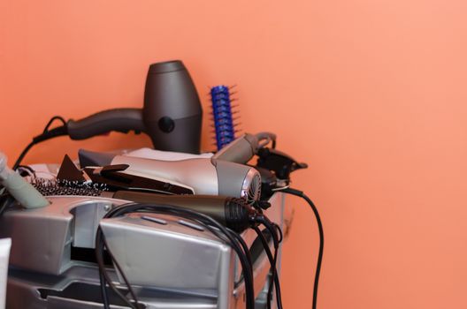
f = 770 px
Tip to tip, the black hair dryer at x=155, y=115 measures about 240 mm.
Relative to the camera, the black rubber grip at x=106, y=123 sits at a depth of 1139 mm.
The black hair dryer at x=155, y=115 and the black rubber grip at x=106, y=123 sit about 90 mm from each other.
